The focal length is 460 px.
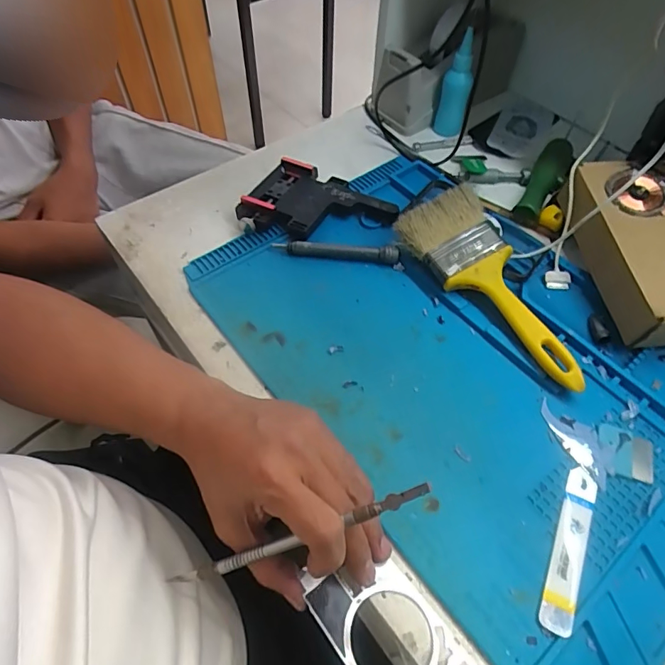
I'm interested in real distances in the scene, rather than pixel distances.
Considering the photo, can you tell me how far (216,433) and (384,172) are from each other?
0.379 meters

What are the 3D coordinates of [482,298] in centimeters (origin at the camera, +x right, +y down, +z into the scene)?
(14.0, -3.2, 42.8)

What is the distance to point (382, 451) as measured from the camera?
36.2 cm

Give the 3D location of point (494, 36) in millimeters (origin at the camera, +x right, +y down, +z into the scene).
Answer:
(207, -378, 583)

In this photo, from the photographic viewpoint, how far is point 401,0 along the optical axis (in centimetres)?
53.6

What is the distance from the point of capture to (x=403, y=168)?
0.544m

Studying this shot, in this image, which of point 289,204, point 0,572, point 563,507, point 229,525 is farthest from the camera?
point 289,204

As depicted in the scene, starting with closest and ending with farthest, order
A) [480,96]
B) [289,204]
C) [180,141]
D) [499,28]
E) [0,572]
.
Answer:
1. [0,572]
2. [289,204]
3. [499,28]
4. [480,96]
5. [180,141]

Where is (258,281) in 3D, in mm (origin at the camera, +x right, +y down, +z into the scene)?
(-75, -51, 461)

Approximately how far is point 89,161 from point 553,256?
2.314 ft

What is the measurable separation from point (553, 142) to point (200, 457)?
21.06 inches

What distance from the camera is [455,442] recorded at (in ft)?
1.196

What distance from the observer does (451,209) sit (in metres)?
0.443

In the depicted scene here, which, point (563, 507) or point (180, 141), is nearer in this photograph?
point (563, 507)

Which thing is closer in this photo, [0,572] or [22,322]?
[0,572]

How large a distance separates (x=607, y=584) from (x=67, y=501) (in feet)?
1.192

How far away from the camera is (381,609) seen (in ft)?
0.994

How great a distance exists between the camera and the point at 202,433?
0.308m

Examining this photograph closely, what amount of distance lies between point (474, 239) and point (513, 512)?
9.54 inches

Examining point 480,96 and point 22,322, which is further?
point 480,96

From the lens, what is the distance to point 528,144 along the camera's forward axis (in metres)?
0.570

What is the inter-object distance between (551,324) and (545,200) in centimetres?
16.7

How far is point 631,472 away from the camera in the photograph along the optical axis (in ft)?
1.161
